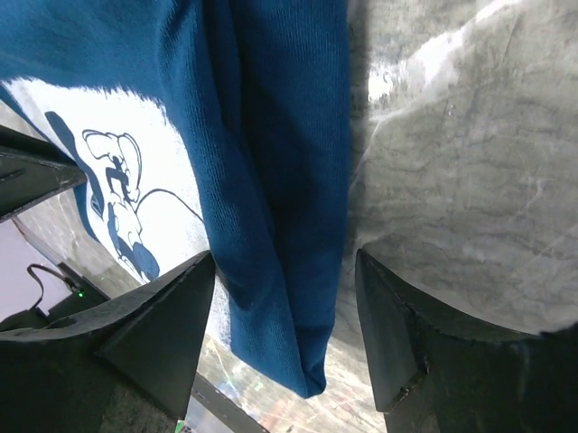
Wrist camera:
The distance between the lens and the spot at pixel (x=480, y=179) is 4 inches.
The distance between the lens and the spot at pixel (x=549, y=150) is 3 inches.
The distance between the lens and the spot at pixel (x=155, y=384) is 3 inches.
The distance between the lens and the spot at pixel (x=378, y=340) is 4 inches.
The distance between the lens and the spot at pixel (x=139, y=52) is 4 inches.
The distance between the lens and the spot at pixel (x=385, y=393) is 4 inches.
